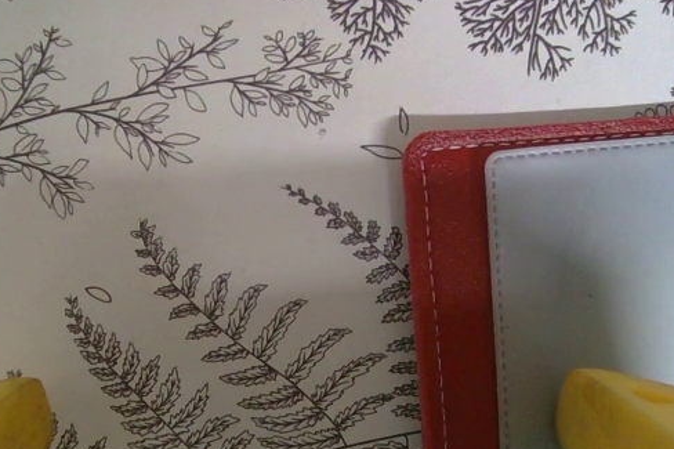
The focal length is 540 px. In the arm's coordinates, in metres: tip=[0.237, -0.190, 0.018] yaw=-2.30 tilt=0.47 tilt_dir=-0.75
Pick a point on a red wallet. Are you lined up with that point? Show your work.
Red wallet: pixel (446, 207)
Where the gripper would land: (302, 386)
Offset right in the picture ≈ 0.025 m
Offset up in the picture ≈ 0.033 m
Picture right, in the arm's axes = (cos(yaw), sin(yaw)) = (cos(-2.30), sin(-2.30)) = (-0.666, -0.746)
Picture up, in the arm's axes = (-sin(yaw), cos(yaw)) = (0.746, -0.666)
Move = offset right × picture right + offset up × picture up = 0.025 × (-0.666, -0.746) + 0.033 × (0.746, -0.666) = (0.008, -0.041) m
Goal = tip + move = (0.237, -0.190) + (0.008, -0.041) = (0.245, -0.231) m
Length of the move = √(0.008² + (-0.041)²) = 0.042 m
Lined up (within 0.02 m)? 0.042 ≥ 0.02, so no
